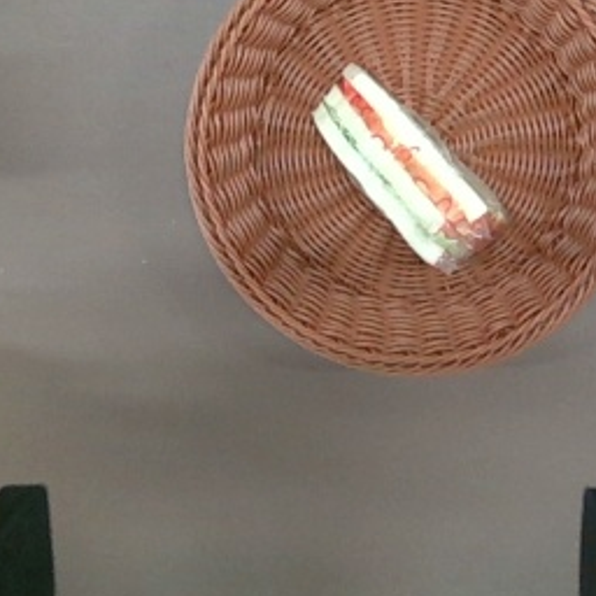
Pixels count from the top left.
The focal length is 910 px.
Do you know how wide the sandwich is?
roughly 2.1 inches
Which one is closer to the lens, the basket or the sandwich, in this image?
the sandwich
